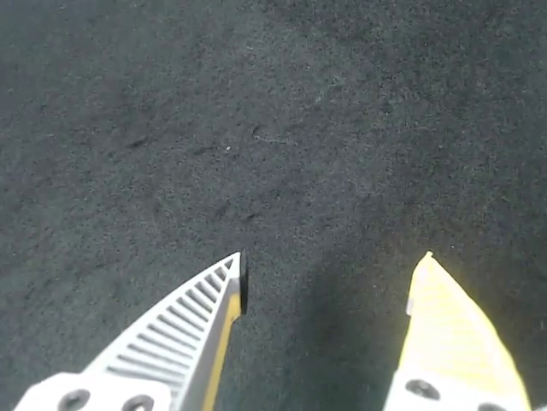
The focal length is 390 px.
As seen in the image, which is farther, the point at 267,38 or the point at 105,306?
the point at 267,38

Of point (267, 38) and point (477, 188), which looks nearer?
point (477, 188)

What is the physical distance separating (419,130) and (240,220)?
98mm

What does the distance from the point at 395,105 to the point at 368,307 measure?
0.099m

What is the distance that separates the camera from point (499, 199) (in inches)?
7.08

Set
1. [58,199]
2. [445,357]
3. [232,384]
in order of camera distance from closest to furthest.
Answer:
[445,357] < [232,384] < [58,199]

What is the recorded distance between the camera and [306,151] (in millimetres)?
190

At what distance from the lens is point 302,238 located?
179 mm

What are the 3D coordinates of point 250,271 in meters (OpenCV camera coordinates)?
(-0.006, 0.032, 0.175)

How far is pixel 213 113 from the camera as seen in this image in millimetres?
197

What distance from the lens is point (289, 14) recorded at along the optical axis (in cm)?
21.2

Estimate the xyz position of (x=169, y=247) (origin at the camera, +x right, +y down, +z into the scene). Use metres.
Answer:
(-0.044, 0.022, 0.180)

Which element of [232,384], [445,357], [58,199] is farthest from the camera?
[58,199]

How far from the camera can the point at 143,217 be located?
0.184 metres

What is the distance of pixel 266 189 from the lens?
0.185m

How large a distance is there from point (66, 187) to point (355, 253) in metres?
0.142

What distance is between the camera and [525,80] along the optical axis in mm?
195

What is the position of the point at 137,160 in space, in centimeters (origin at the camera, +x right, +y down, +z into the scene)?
(-6.3, -2.0, 19.2)

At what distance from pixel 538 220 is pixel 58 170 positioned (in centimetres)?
22.8

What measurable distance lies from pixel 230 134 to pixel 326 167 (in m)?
0.050

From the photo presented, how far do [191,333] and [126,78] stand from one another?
0.158 metres

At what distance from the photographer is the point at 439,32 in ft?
0.671
